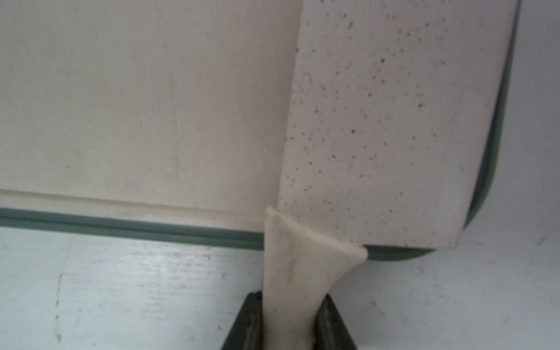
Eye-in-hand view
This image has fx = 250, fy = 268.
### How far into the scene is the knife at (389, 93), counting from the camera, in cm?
8.3 cm

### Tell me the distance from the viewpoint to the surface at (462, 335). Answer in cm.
10.7 cm

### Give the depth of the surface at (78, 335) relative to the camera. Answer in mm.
107 mm

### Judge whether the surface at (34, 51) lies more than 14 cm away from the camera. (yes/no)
no

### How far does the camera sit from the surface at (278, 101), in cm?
9.1 cm

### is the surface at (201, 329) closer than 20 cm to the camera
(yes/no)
yes

